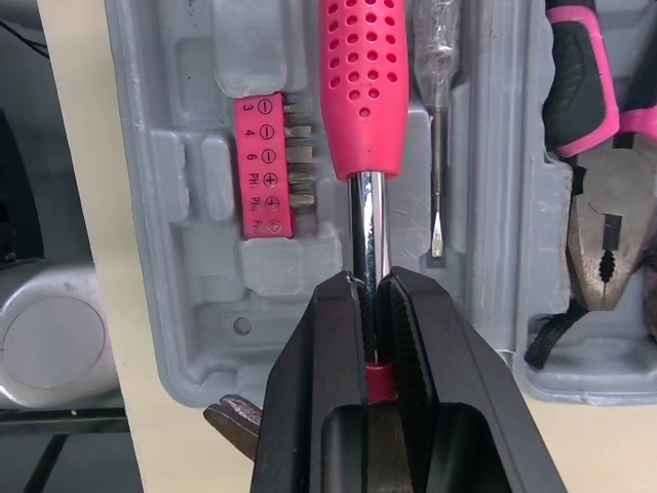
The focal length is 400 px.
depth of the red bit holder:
0.131 m
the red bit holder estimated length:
0.046 m
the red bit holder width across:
0.016 m
